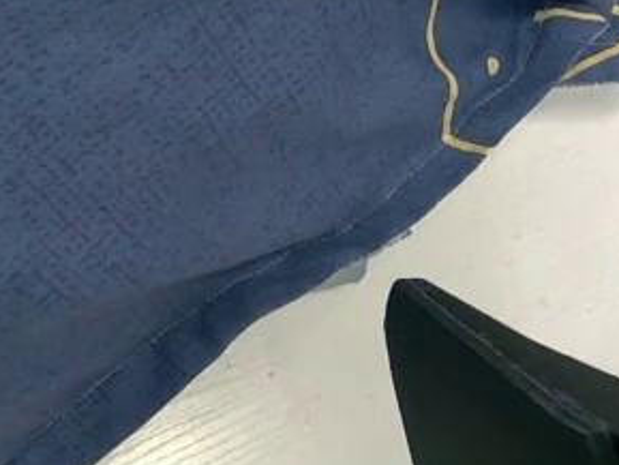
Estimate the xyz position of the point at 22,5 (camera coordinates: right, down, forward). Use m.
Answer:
(-0.064, -0.052, 0.177)

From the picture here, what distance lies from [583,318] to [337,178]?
0.207 m

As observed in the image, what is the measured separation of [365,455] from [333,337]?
57 mm

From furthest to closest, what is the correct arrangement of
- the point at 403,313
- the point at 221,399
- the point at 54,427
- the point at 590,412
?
the point at 221,399
the point at 54,427
the point at 403,313
the point at 590,412

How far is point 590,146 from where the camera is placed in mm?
433

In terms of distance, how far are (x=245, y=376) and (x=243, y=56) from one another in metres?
0.198

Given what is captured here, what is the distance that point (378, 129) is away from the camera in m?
0.274

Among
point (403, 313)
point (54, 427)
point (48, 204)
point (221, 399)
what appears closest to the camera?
point (403, 313)

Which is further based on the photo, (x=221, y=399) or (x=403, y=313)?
(x=221, y=399)

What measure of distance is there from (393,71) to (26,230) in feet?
0.424

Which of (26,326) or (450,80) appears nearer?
(26,326)

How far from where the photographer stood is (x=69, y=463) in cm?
26.9

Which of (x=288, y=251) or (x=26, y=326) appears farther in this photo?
(x=288, y=251)

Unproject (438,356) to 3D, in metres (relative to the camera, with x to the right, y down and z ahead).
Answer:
(0.019, 0.018, 0.126)

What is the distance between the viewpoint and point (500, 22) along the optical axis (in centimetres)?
30.4

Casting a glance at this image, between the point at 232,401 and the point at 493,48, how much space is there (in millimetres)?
191

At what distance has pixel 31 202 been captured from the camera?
7.58 inches

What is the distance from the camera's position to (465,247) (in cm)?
41.3

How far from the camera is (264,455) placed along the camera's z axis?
0.384 meters

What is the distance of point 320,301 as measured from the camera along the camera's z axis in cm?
39.4

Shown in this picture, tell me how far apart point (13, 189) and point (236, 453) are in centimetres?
22.4

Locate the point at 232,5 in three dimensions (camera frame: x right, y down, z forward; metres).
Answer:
(-0.019, -0.060, 0.211)

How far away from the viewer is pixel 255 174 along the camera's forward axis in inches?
9.58
